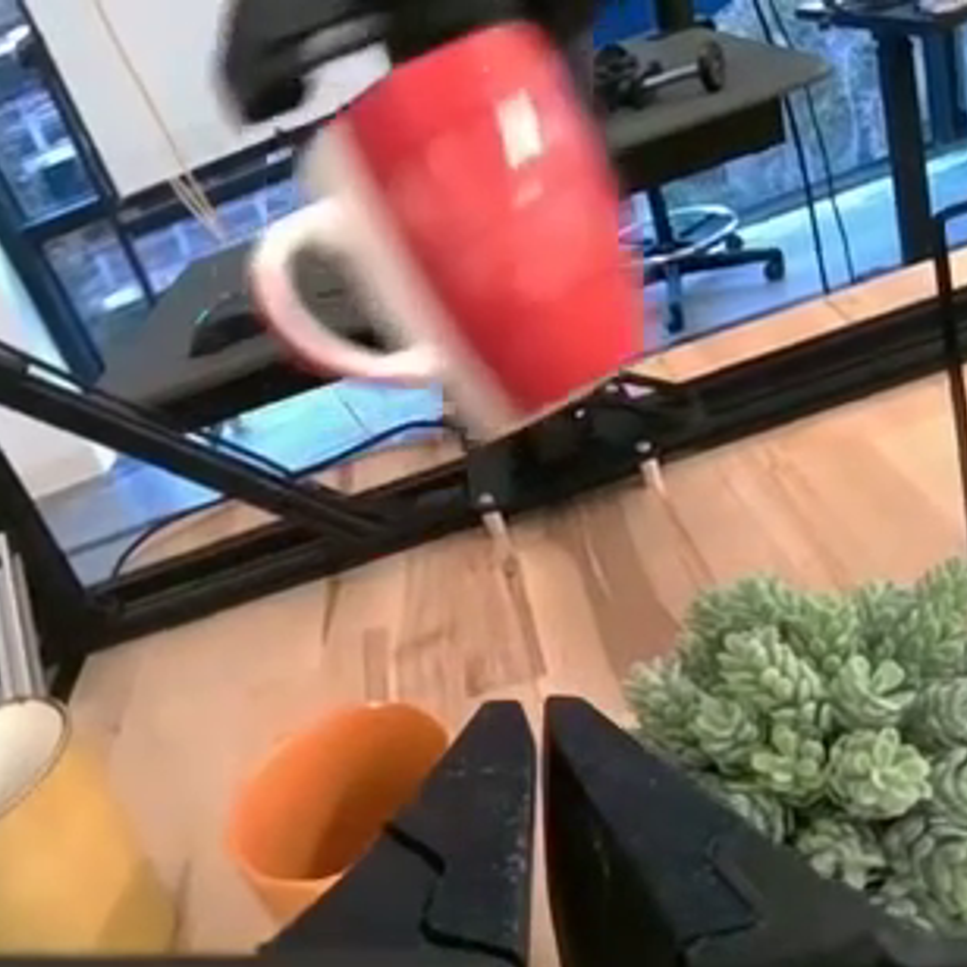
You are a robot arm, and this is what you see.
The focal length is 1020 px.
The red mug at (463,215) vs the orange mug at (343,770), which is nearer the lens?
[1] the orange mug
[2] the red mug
2
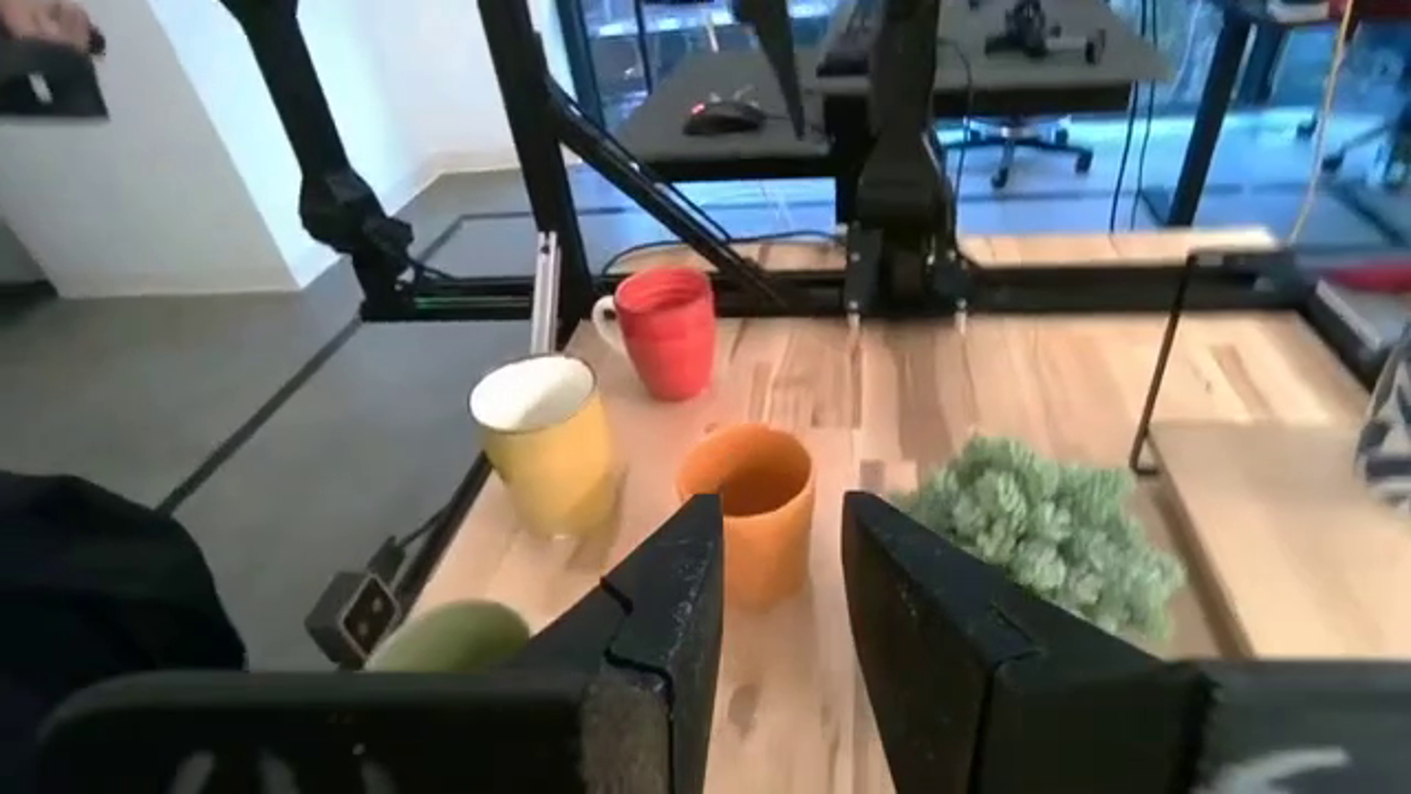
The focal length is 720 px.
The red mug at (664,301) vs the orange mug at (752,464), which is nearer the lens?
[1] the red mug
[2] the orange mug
2
